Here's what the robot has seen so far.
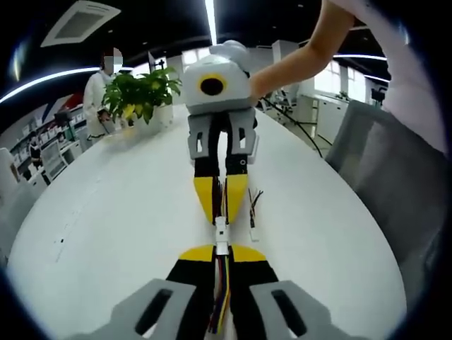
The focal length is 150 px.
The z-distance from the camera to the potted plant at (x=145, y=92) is 45.9 centimeters.
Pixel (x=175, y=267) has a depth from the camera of 7.3 centimeters.
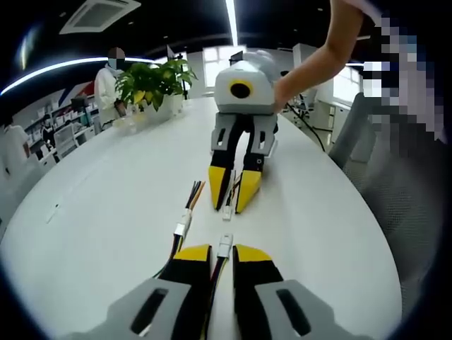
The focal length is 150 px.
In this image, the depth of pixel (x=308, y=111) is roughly 295.8 centimeters.
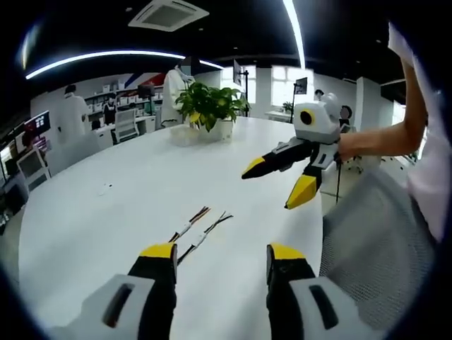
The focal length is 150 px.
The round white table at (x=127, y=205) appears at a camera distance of 31.2 centimeters.
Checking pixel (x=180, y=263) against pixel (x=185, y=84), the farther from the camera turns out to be pixel (x=185, y=84).
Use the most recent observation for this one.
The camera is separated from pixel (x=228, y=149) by 68.2 centimeters.
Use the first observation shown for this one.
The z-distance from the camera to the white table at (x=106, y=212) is 21.3 centimeters.
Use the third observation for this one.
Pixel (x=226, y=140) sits 79.3 centimeters from the camera.
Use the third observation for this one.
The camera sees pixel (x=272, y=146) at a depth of 73.7 centimeters.
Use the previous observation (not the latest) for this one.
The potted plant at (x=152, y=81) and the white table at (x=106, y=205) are 53.3 centimeters apart.
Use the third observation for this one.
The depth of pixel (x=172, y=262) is 7.9 centimeters.
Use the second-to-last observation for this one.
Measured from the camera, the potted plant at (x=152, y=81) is 47.0 centimeters away.
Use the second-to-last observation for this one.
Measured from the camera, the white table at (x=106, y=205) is 17.3 centimeters away.
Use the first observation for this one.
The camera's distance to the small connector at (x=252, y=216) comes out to 19.3 centimeters.
